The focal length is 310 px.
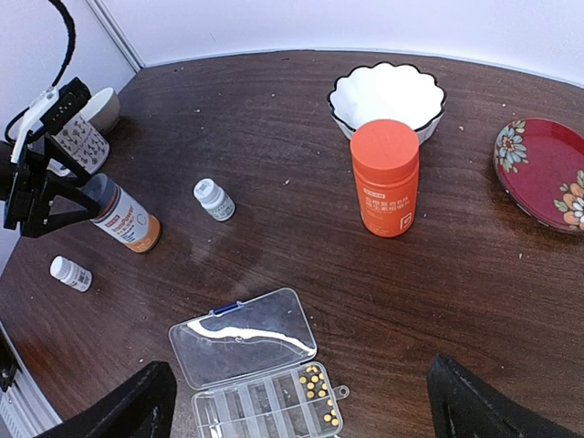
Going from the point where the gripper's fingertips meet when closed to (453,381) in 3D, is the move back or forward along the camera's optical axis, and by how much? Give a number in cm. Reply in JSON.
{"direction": "back", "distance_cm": 2.0}

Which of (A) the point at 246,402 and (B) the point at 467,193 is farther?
(B) the point at 467,193

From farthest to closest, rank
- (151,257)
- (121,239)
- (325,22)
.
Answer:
(325,22) > (151,257) > (121,239)

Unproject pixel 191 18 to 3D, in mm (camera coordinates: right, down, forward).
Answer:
(-228, -429, 550)

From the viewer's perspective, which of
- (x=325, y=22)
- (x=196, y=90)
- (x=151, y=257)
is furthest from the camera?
(x=196, y=90)

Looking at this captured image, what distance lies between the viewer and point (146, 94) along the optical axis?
60.5cm

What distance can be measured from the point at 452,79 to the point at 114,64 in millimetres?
819

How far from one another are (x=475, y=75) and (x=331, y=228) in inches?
12.85

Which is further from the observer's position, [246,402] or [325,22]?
[325,22]

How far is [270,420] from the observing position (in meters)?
0.221

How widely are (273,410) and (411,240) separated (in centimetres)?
20.0

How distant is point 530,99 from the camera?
327 millimetres

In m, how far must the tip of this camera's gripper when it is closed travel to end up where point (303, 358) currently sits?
0.162

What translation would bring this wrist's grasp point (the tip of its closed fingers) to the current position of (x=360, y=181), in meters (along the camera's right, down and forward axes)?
(0.048, -0.082, 0.141)

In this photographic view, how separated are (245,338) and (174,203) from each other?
222 mm

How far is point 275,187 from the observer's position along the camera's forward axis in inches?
14.22

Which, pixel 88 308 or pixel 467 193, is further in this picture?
pixel 88 308

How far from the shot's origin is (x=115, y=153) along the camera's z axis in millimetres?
512

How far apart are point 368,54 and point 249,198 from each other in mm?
318

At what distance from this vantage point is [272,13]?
486 mm

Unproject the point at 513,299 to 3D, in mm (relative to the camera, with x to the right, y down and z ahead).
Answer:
(195, 75, 225)

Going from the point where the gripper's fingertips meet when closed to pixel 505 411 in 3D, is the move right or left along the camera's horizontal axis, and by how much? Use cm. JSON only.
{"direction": "right", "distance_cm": 4.9}

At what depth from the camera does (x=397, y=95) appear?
1.191 ft

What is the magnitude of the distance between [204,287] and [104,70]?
2.361 feet

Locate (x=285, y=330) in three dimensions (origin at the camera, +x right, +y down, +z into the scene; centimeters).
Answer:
(-1.0, 9.6, 24.9)

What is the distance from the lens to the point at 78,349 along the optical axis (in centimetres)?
31.7

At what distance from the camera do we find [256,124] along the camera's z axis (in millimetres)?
431
